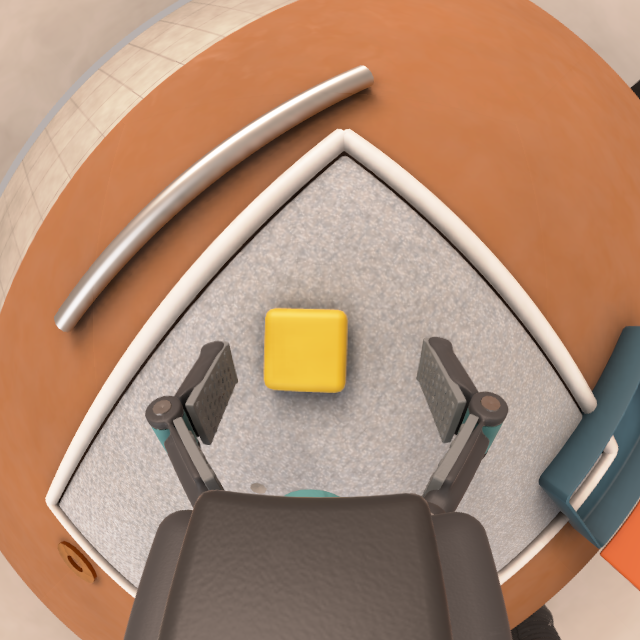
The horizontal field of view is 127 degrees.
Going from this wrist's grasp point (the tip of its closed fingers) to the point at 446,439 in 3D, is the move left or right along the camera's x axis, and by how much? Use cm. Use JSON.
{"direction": "right", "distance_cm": 4.7}

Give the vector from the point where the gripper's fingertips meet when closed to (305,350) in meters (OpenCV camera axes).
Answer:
(-0.011, -0.004, 0.025)

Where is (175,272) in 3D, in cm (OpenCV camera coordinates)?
(-10.7, -3.5, 19.4)

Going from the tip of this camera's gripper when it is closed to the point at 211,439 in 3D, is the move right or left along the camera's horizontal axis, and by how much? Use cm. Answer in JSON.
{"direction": "left", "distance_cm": 4.8}

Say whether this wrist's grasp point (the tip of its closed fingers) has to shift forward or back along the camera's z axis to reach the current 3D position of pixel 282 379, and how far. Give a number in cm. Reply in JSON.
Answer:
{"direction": "forward", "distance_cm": 2.5}

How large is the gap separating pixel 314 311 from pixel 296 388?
1.76 inches

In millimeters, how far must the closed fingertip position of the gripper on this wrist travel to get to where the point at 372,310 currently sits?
57

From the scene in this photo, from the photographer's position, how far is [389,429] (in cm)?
17.3

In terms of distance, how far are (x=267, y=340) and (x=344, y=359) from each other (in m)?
0.045

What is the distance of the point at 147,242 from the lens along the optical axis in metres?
0.196

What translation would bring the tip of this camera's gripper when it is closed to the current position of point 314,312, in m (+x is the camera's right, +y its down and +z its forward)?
(-0.006, -0.025, 0.027)

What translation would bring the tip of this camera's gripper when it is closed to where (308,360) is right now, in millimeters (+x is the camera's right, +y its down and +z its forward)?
(-9, 2, 24)

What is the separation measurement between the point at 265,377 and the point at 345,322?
0.055m

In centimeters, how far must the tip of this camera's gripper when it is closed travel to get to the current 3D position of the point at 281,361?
3.5

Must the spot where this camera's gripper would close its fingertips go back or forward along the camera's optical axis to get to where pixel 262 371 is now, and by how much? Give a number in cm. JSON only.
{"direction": "forward", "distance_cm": 4.3}

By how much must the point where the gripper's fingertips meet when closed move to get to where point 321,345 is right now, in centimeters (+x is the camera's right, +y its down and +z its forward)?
(-0.2, -0.7, 2.4)

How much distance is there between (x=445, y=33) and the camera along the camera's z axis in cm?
19.3

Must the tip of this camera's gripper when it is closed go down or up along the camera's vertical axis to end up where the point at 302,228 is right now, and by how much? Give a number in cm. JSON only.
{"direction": "up", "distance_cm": 8.0}

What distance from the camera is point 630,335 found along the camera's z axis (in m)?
0.157

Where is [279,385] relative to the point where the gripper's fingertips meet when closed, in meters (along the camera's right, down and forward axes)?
(-0.026, 0.016, 0.025)
